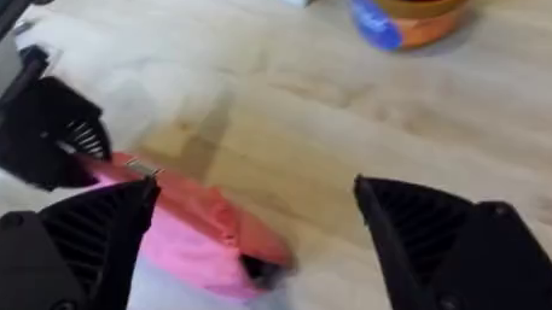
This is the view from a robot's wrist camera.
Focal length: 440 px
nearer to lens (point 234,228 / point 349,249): point 234,228
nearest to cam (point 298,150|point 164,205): point 164,205
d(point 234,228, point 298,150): 140 mm
